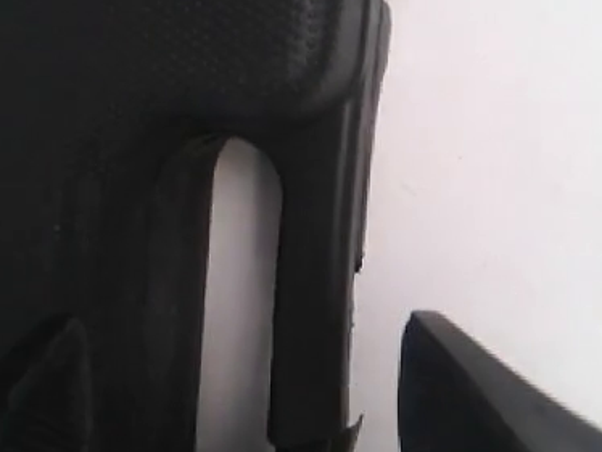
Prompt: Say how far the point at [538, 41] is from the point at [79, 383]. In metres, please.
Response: About 0.114 metres

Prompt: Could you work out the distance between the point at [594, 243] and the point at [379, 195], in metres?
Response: About 0.044 metres

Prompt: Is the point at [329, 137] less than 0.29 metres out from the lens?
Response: Yes

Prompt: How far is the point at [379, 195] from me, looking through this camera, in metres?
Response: About 0.178 metres

